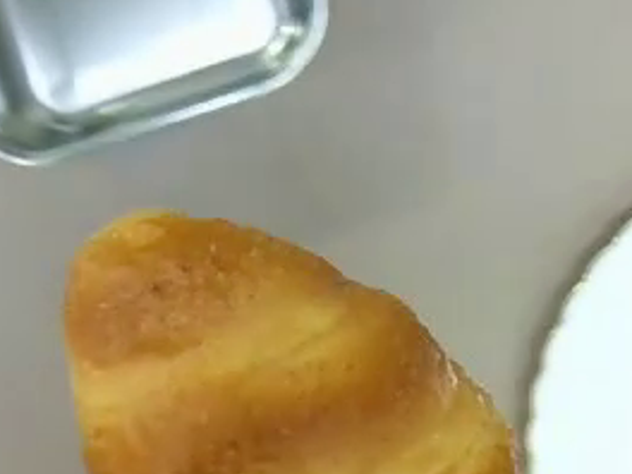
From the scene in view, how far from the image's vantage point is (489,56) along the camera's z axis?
332mm

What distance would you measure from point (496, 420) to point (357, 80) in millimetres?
233

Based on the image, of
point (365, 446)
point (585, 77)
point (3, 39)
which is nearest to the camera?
point (365, 446)

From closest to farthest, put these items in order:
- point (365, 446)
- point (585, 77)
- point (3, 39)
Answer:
point (365, 446) < point (3, 39) < point (585, 77)

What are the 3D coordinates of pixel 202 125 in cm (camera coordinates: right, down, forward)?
(-4.4, -4.3, 33.3)

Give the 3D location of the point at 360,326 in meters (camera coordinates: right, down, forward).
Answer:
(0.005, 0.011, 0.105)

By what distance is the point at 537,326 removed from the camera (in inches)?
13.75

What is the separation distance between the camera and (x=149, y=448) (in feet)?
0.323

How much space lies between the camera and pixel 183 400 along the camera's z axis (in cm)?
9.9

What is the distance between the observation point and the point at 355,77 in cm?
33.2

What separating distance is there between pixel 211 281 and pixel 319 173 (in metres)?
0.237

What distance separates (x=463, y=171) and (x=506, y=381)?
0.294 feet

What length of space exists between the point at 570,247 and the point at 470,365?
0.064 m

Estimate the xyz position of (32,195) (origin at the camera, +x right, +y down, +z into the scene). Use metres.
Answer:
(-0.113, -0.018, 0.336)

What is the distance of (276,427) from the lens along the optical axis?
0.324 ft

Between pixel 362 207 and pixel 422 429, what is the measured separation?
0.782ft

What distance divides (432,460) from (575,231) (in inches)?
10.17

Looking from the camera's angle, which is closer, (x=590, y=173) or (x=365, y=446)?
(x=365, y=446)

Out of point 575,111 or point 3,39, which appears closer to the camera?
point 3,39

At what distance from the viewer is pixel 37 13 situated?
0.320m

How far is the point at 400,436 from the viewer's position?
103mm

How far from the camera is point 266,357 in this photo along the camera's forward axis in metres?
0.100

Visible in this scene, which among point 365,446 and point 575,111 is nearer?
point 365,446
